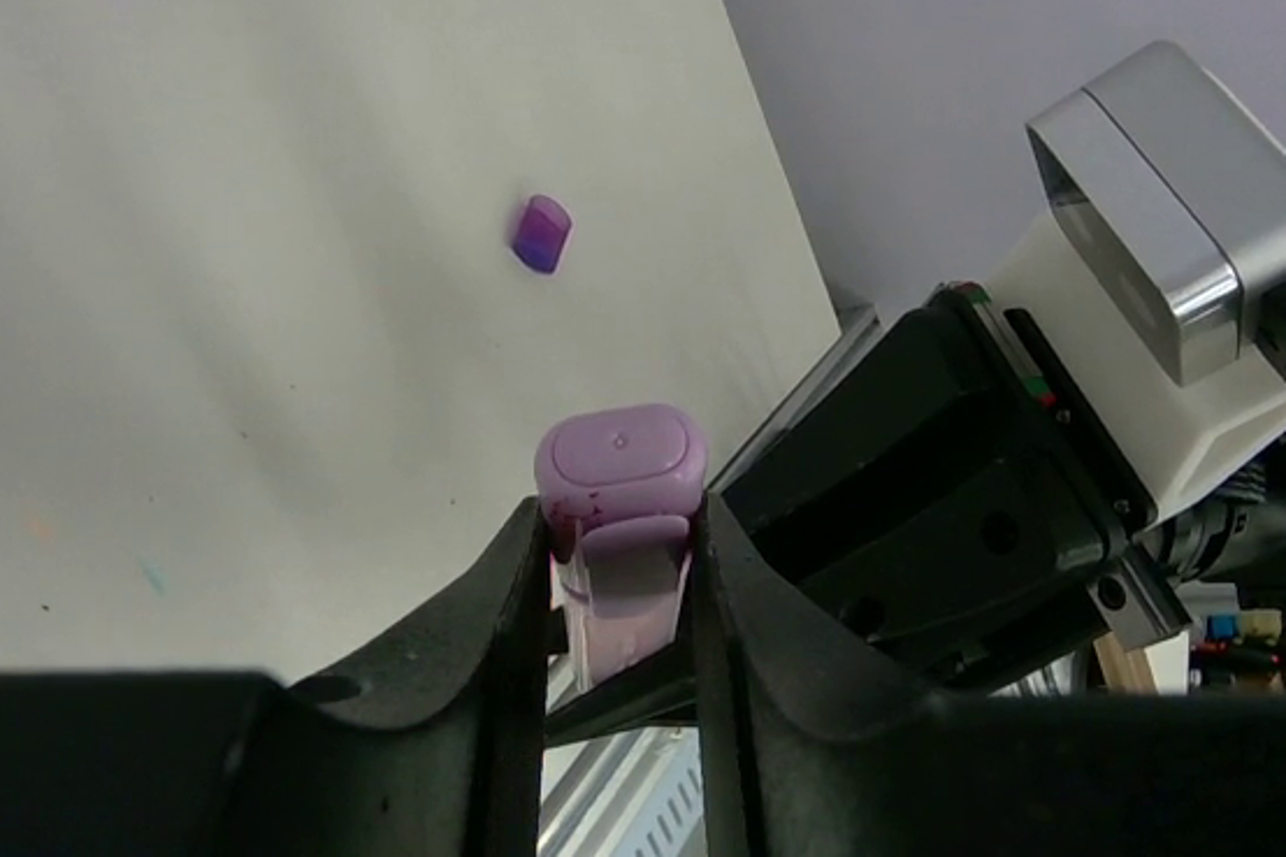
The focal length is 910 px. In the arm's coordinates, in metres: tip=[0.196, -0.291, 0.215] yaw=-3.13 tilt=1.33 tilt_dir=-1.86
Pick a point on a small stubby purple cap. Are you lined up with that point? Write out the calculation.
Small stubby purple cap: at (546, 224)
Where the gripper would land if lowered straight down: (97, 596)
Offset right in the image ≈ 0.170 m
Offset up in the image ≈ 0.190 m
Image right, in the arm's axes = (cos(yaw), sin(yaw)) = (cos(-3.13), sin(-3.13)) = (-1.000, -0.012)
Image up, in the arm's axes = (-sin(yaw), cos(yaw)) = (0.012, -1.000)
Move = offset right * image right + offset up * image up = 0.170 * (-1.000, -0.012) + 0.190 * (0.012, -1.000) = (-0.168, -0.192) m
Goal = tip + move = (0.196, -0.291) + (-0.168, -0.192) = (0.028, -0.483) m
Distance to move = sqrt((-0.168)^2 + (-0.192)^2) = 0.255 m
Lined up (within 0.02 m)? 0.255 >= 0.02, so no
